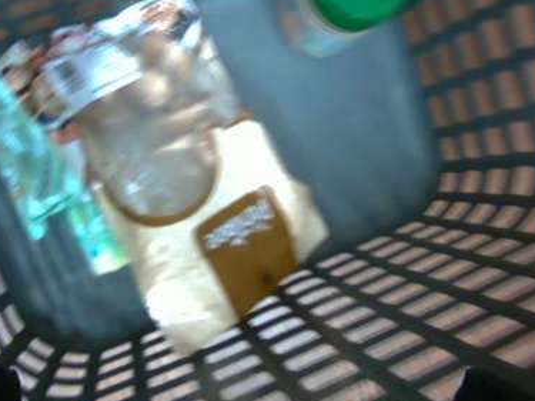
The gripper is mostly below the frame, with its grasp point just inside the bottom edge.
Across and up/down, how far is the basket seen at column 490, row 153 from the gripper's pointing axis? right 190 millimeters, then down 30 millimeters
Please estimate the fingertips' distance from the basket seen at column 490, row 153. approximately 321 millimeters
